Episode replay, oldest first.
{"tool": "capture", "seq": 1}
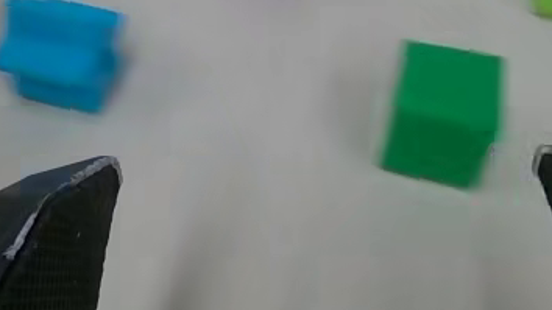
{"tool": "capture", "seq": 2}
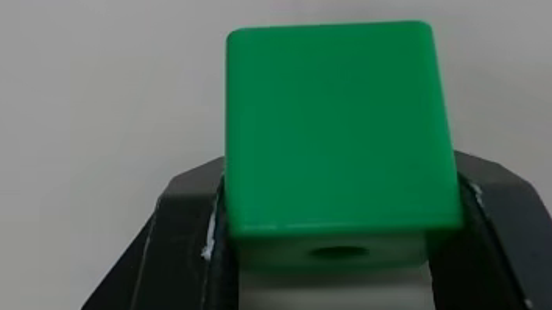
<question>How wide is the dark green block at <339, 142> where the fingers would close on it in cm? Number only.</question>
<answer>2.7</answer>
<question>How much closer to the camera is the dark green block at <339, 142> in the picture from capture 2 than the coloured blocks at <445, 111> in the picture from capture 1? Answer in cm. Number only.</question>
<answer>8.4</answer>
